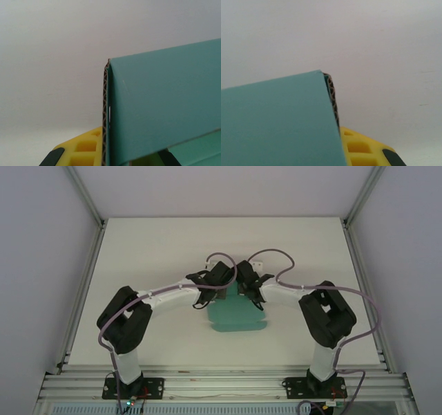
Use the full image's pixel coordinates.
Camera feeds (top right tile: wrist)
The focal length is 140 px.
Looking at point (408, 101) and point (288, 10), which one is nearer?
point (408, 101)

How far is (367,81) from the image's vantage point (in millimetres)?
138

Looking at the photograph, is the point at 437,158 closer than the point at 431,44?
Yes

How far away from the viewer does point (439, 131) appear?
0.13m

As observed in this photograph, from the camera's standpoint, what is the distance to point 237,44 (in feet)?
0.49

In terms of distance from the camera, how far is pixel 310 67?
0.466 ft

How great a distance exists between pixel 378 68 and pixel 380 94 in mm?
26

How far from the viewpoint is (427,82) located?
13.6cm

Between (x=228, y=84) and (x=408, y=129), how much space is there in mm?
181

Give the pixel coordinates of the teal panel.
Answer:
(276, 126)

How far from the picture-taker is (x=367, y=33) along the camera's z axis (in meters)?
0.15

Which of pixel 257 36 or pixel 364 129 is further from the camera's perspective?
pixel 257 36

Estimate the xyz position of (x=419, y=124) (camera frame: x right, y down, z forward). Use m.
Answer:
(0.083, 0.039, 0.128)

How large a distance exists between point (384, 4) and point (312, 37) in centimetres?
9.0

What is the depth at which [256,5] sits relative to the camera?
15.9 cm

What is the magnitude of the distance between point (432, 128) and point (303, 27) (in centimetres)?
16.4

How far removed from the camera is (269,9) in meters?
0.16

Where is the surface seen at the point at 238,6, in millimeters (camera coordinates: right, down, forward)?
(-106, -87, 159)
